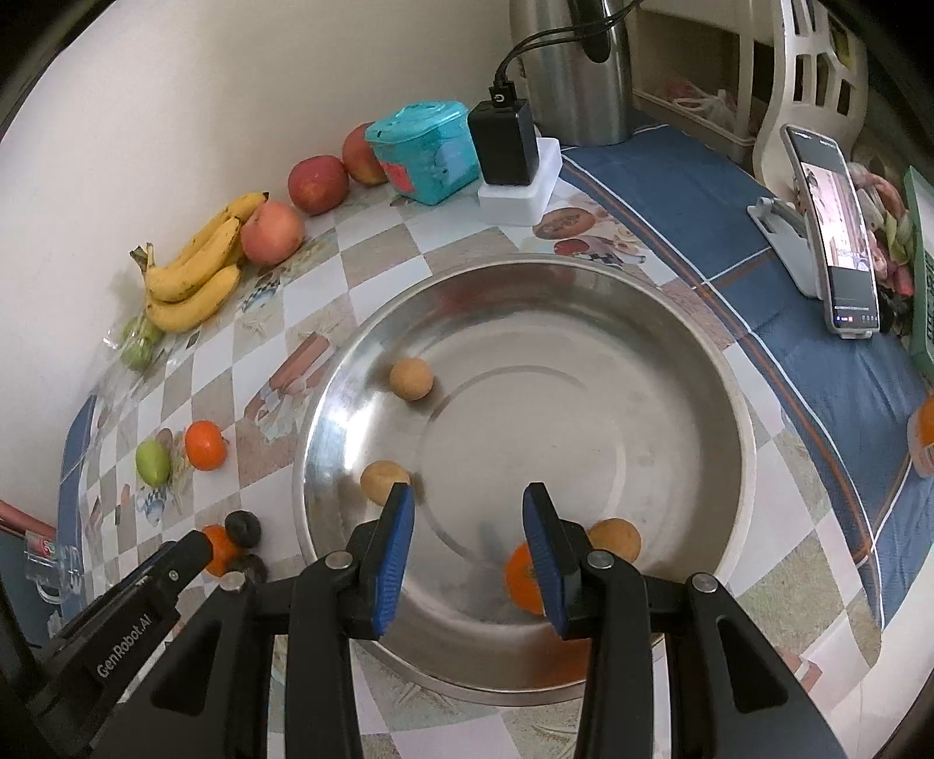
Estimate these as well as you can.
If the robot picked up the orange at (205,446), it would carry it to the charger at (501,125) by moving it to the right in the frame.
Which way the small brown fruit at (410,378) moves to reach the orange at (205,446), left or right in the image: left.
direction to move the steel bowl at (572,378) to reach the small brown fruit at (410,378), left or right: left
